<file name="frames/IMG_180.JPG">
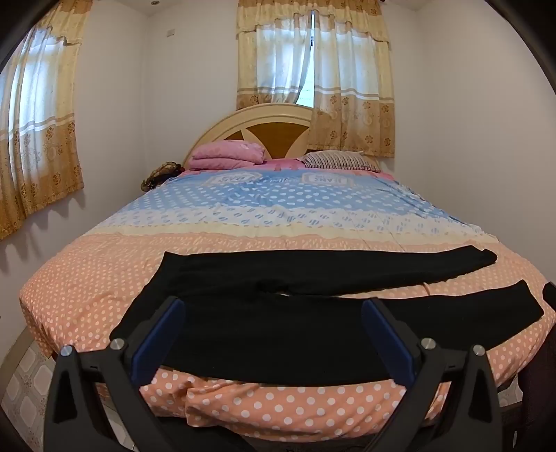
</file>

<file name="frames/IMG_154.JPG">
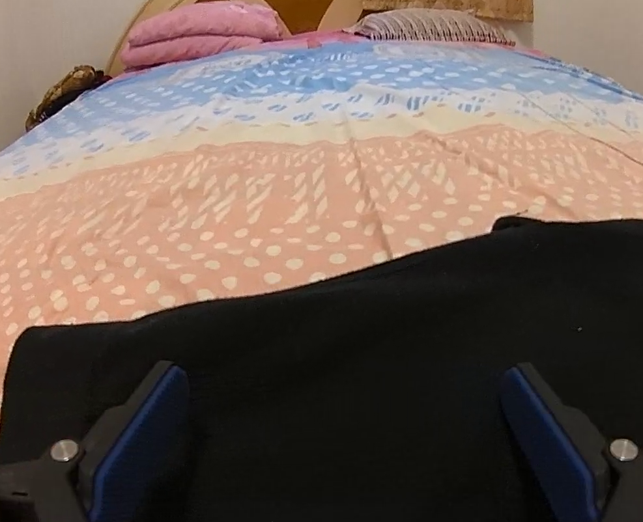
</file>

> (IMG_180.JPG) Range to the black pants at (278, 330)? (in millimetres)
around 270 mm
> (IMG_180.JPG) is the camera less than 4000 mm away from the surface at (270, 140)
yes
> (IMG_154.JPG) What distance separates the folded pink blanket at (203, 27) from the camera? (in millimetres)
around 1189 mm
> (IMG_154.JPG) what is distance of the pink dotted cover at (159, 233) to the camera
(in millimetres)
around 262 mm
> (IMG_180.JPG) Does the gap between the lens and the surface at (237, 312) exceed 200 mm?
yes
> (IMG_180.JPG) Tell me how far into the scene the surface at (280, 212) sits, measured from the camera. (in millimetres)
around 701 mm
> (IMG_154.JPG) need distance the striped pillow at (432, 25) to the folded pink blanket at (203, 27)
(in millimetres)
around 872 mm
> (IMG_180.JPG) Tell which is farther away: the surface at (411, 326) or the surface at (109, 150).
the surface at (109, 150)
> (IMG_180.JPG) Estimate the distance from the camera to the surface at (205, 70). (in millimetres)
around 1557 mm
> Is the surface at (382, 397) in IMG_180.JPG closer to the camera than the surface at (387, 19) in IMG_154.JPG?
yes
